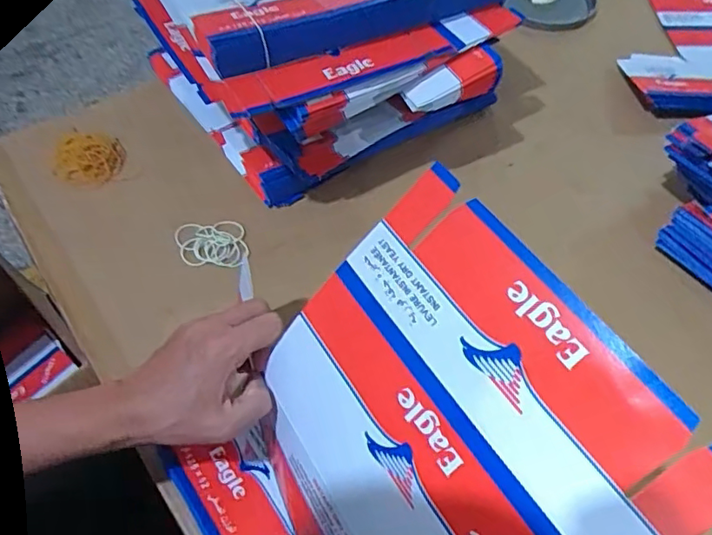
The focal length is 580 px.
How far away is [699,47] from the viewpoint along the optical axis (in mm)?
928

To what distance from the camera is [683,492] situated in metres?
0.27

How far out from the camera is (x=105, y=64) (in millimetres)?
2244

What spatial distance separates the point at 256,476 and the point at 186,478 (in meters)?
0.06

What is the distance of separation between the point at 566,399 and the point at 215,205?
0.50 m

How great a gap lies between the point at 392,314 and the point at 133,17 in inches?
88.47

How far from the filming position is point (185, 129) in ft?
2.50

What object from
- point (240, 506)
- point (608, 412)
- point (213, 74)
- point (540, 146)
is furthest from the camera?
point (540, 146)

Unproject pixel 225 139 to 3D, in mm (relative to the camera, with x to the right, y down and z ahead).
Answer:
(-164, -161, 729)

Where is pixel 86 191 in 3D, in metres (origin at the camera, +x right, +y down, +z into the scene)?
(-0.325, -0.092, 0.701)

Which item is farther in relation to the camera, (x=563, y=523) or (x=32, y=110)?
(x=32, y=110)

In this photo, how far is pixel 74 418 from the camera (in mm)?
403

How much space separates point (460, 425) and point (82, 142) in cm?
60.0

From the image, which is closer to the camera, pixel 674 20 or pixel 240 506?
pixel 240 506

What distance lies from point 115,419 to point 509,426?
0.858 ft

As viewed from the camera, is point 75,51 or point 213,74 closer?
point 213,74

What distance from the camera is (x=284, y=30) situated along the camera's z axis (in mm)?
552

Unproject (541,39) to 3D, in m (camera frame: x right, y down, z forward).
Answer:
(0.287, -0.353, 0.901)

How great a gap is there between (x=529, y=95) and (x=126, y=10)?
5.999ft

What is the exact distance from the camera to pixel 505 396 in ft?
1.04

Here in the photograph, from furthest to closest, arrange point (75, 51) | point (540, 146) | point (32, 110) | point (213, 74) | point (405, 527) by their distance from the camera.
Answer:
point (75, 51)
point (32, 110)
point (540, 146)
point (213, 74)
point (405, 527)

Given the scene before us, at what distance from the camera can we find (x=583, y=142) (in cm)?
75.6

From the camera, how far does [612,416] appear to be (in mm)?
288
